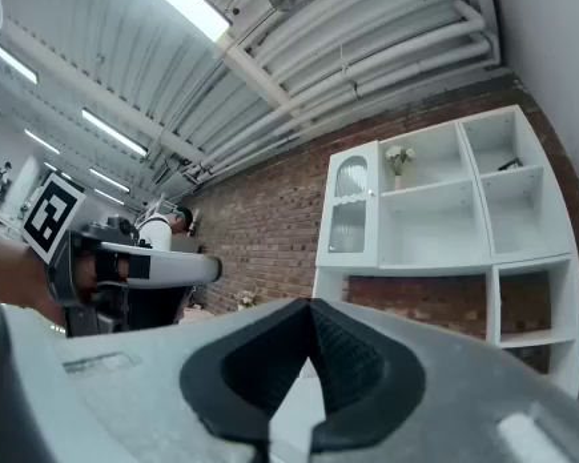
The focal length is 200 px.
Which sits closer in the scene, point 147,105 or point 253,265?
point 253,265

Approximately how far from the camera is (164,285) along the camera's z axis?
0.523 feet

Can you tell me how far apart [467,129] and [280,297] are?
1.57 metres

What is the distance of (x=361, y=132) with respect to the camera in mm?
1502

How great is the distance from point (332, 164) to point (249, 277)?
1.25 meters

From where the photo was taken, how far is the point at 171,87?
6.503 ft

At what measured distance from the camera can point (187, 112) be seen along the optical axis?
2421 mm

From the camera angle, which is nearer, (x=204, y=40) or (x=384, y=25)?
(x=384, y=25)

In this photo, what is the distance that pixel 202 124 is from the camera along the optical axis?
260.9cm

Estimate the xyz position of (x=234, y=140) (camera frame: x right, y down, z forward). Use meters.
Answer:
(-0.668, -1.061, 2.202)

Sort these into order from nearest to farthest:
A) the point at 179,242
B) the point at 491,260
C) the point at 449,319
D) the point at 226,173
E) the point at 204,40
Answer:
1. the point at 491,260
2. the point at 449,319
3. the point at 204,40
4. the point at 179,242
5. the point at 226,173

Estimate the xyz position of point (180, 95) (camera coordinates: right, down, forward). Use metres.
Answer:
(-1.474, -1.702, 2.098)

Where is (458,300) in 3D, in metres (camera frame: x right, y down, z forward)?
(0.760, 0.348, 0.742)

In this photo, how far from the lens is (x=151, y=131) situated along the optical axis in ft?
8.89

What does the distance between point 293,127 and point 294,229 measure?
1003 mm

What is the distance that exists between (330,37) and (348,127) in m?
0.81

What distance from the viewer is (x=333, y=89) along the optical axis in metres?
1.28

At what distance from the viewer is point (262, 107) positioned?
208.7cm

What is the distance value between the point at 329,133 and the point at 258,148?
91.1 centimetres

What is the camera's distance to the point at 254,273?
1.82m

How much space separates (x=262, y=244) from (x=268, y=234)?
99mm

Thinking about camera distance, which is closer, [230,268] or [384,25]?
[384,25]

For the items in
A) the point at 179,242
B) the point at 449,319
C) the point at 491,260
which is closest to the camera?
the point at 491,260
